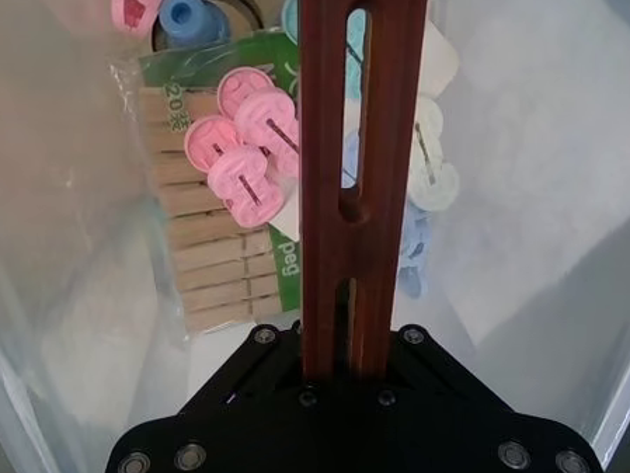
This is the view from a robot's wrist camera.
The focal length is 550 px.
- Find the distance between point (369,397) and point (222,442).
a) 33 millimetres b) 62 millimetres
- a
- Measure the straight-line distance from point (286,424) to point (407,409).
a) 47 millimetres b) 26 millimetres
- b
- Point (407,409) is how far from the camera?
a) 122 millimetres b) 64 millimetres c) 34 millimetres d) 231 millimetres
- a
- Tell me the distance from the viewpoint to point (286,424).
a) 118 millimetres b) 242 millimetres
- a
